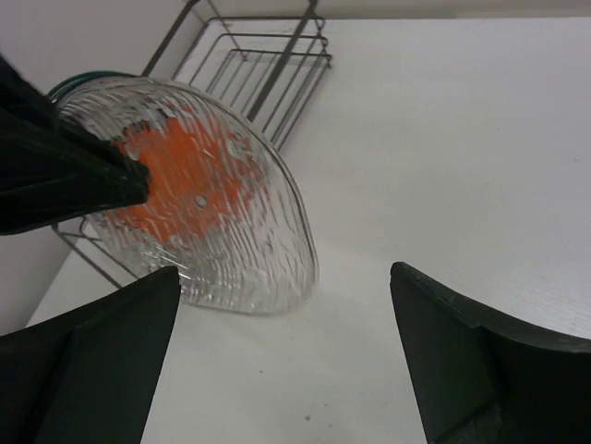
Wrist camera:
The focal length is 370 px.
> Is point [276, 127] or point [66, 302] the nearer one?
point [276, 127]
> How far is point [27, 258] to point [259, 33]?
56.6 centimeters
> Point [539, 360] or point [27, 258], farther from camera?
point [27, 258]
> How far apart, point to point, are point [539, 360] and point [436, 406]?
5.3 centimeters
